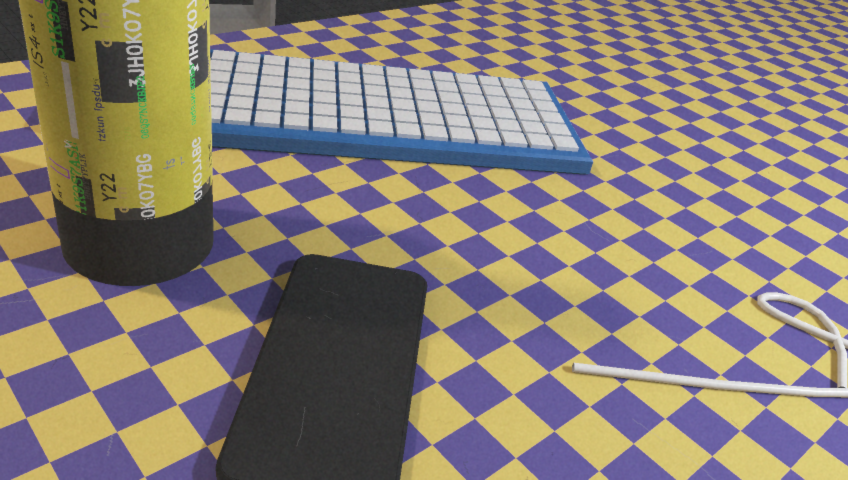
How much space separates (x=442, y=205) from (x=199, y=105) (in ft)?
0.584

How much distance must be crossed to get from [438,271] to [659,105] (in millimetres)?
341

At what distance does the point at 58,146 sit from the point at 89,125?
0.078ft

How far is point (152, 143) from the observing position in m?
0.324

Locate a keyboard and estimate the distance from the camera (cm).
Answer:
[389,114], 52.1 cm

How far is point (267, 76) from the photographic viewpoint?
54.0 centimetres

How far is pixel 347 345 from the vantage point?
343mm

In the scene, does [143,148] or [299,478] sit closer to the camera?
[299,478]

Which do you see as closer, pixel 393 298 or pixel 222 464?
pixel 222 464

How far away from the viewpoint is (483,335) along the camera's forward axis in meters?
0.375

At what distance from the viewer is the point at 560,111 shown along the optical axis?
1.889 feet

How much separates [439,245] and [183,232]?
145 mm

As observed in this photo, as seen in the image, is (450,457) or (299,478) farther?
(450,457)

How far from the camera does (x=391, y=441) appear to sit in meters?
0.302

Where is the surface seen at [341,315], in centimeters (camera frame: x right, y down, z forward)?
(-4.0, 3.7, 35.9)

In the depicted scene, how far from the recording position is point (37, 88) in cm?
31.5

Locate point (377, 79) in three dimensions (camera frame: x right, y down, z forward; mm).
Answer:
(-36, -123, 565)

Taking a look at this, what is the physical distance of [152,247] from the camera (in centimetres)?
35.6
